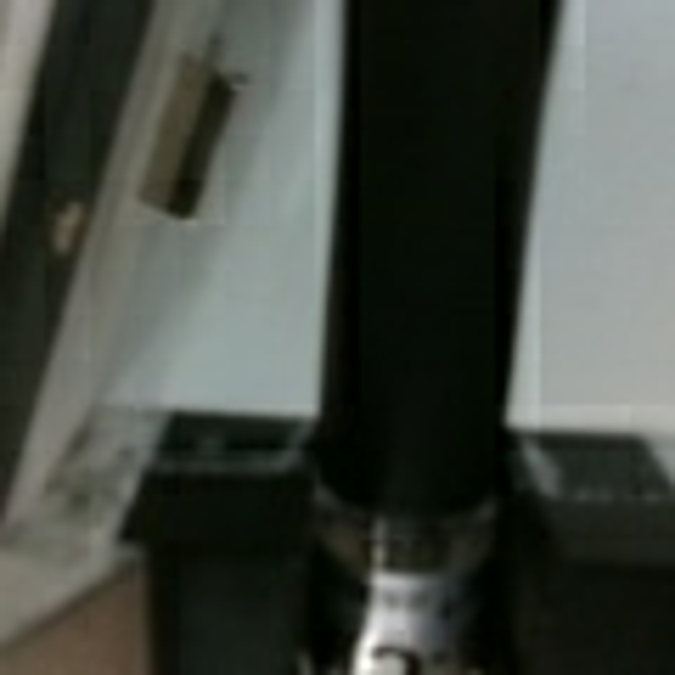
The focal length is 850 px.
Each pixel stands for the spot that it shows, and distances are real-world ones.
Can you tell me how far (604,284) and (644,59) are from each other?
0.204ft

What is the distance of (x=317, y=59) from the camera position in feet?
0.74

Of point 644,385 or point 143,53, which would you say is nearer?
point 143,53

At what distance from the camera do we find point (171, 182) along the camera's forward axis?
20.3 centimetres

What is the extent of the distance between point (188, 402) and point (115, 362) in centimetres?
2.6

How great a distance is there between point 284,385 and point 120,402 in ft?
0.18

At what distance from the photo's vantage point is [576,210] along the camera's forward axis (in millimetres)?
239

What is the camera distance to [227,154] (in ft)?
0.79

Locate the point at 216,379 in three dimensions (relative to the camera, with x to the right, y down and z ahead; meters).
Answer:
(-0.048, 0.005, 0.275)

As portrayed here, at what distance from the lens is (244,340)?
268 mm

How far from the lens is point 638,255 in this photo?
0.24 metres

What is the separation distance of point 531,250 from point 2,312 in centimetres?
15.1

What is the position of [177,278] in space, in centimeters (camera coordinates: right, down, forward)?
(-5.7, -2.6, 25.9)

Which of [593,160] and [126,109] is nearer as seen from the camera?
[126,109]

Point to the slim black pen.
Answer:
(430, 255)

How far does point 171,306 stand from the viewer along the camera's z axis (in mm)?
263

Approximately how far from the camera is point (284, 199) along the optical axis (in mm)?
245

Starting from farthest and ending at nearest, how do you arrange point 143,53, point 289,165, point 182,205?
point 289,165 > point 182,205 > point 143,53
